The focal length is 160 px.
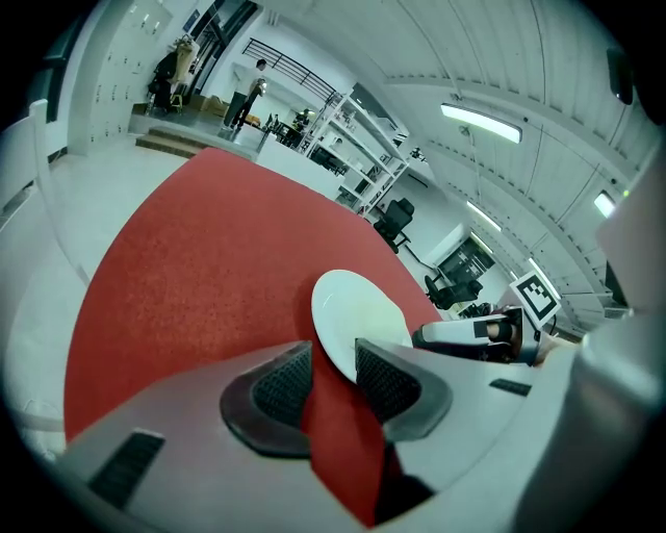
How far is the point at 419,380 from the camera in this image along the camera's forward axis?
5.3 cm
